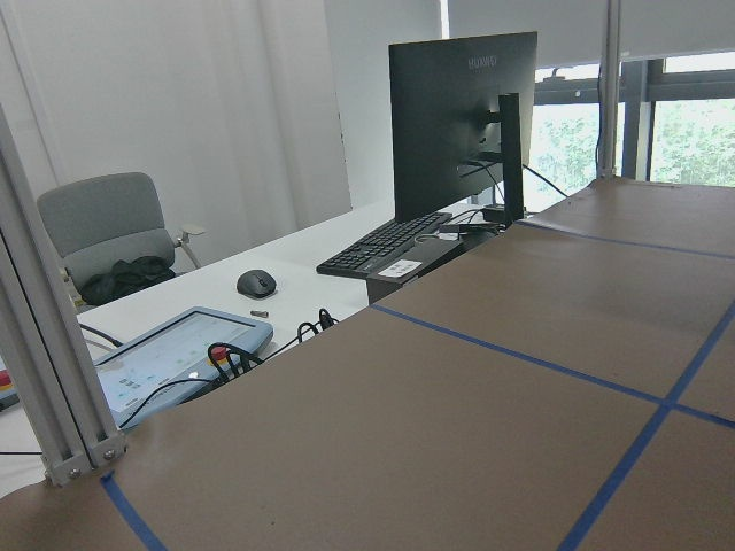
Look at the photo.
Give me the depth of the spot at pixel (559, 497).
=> 0.438 metres.
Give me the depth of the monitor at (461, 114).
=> 1.137 metres.
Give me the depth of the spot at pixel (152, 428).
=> 0.595 metres.
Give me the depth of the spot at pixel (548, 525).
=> 0.416 metres.
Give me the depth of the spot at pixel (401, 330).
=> 0.742 metres.
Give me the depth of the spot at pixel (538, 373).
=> 0.604 metres.
